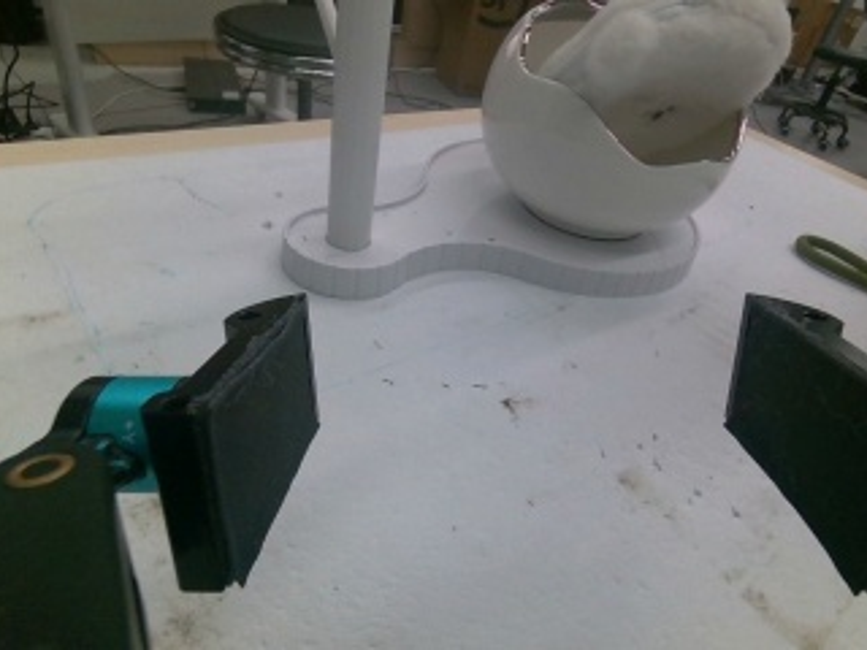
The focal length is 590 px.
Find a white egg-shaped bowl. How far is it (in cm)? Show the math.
Location: (605, 196)
Edge pixels: (493, 60), (698, 206)
Size in pixels = √((698 - 493)² + (206 - 60)²) = 252 px
Physical size ≈ 12.6 cm
Distance from the camera = focal length × physical size / size in pixels = 590 × 12.6 / 252 = 29.5 cm
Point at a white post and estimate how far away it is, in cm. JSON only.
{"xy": [353, 223], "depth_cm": 26.0}
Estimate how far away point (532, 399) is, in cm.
23.2
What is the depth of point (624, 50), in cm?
24.3
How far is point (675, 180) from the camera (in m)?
0.273
